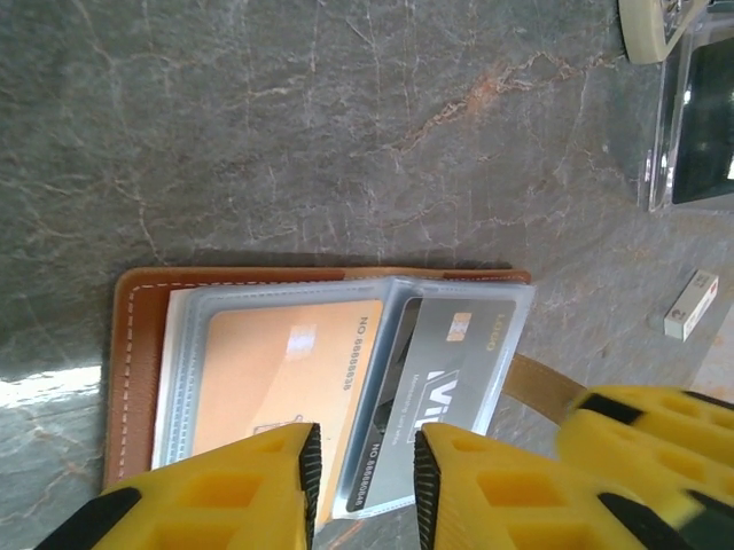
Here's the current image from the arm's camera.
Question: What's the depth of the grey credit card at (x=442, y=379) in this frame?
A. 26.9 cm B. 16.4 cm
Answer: B

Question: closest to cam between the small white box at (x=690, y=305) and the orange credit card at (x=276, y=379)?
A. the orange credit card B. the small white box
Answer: A

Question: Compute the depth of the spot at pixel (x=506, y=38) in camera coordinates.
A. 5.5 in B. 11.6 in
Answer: A

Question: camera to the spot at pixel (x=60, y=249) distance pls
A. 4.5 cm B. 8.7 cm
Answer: B

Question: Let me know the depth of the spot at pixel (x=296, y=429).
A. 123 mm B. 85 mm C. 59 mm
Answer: B

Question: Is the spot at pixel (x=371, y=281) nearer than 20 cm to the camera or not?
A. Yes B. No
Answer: A

